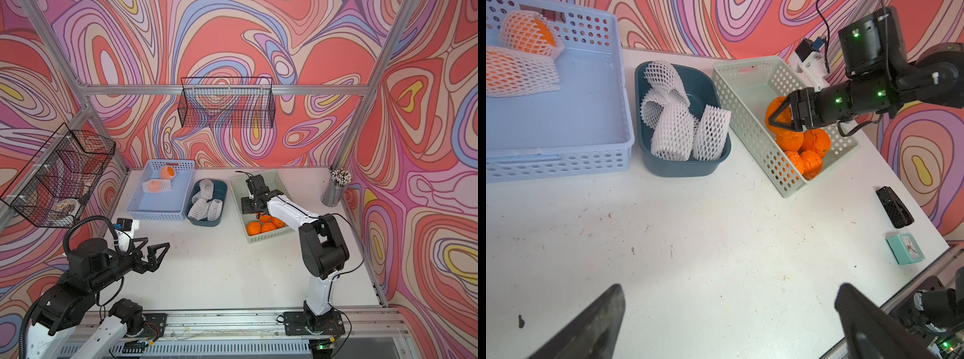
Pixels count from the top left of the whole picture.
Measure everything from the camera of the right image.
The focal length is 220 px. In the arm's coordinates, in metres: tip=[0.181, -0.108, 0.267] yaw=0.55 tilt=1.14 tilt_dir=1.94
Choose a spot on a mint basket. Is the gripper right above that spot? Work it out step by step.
Mint basket: pixel (754, 150)
Going straight down, the gripper lands at: (660, 329)
Gap right in the picture ≈ 0.145 m
Gap up in the picture ≈ 0.315 m
Picture right, in the arm's axes = (cos(yaw), sin(yaw)) = (cos(0.55), sin(0.55)) = (0.853, 0.523)
Picture up, in the arm's axes = (-sin(yaw), cos(yaw)) = (-0.523, 0.853)
Move = gap right · picture right + gap up · picture up = 0.145 · (0.853, 0.523) + 0.315 · (-0.523, 0.853) = (-0.041, 0.345) m
New position = tip + move = (0.181, -0.108) + (-0.041, 0.345) = (0.140, 0.237) m
Length of the move = √((-0.041)² + 0.345²) = 0.347 m
Lined up (within 0.02 m)? 0.347 ≥ 0.02, so no
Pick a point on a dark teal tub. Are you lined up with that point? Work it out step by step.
Dark teal tub: pixel (681, 170)
Going straight down, the gripper lands at: (660, 329)
Gap right in the picture ≈ -0.009 m, ignoring height (the point only appears right of the landing spot because of the viewpoint)
Gap up in the picture ≈ 0.212 m
Picture right, in the arm's axes = (cos(yaw), sin(yaw)) = (cos(0.55), sin(0.55)) = (0.853, 0.523)
Picture up, in the arm's axes = (-sin(yaw), cos(yaw)) = (-0.523, 0.853)
Move = gap right · picture right + gap up · picture up = -0.009 · (0.853, 0.523) + 0.212 · (-0.523, 0.853) = (-0.119, 0.176) m
New position = tip + move = (0.181, -0.108) + (-0.119, 0.176) = (0.062, 0.068) m
Length of the move = √((-0.119)² + 0.176²) = 0.212 m
Lined up (within 0.02 m)? 0.212 ≥ 0.02, so no
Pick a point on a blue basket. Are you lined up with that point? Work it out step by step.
Blue basket: pixel (518, 167)
Going straight down, the gripper lands at: (660, 329)
Gap right in the picture ≈ -0.220 m
Gap up in the picture ≈ 0.163 m
Picture right, in the arm's axes = (cos(yaw), sin(yaw)) = (cos(0.55), sin(0.55)) = (0.853, 0.523)
Picture up, in the arm's axes = (-sin(yaw), cos(yaw)) = (-0.523, 0.853)
Move = gap right · picture right + gap up · picture up = -0.220 · (0.853, 0.523) + 0.163 · (-0.523, 0.853) = (-0.273, 0.024) m
New position = tip + move = (0.181, -0.108) + (-0.273, 0.024) = (-0.092, -0.084) m
Length of the move = √((-0.273)² + 0.024²) = 0.274 m
Lined up (within 0.02 m)? 0.274 ≥ 0.02, so no
